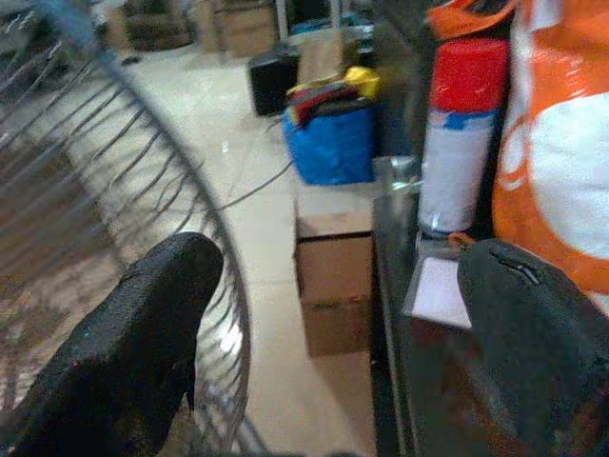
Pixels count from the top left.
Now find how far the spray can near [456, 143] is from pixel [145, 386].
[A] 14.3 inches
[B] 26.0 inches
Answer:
A
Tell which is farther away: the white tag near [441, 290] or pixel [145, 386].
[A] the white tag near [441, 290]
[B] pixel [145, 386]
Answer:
A
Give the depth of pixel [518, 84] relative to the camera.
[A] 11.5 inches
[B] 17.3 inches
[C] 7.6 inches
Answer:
A
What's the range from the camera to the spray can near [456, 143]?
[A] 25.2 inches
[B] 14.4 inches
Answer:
B
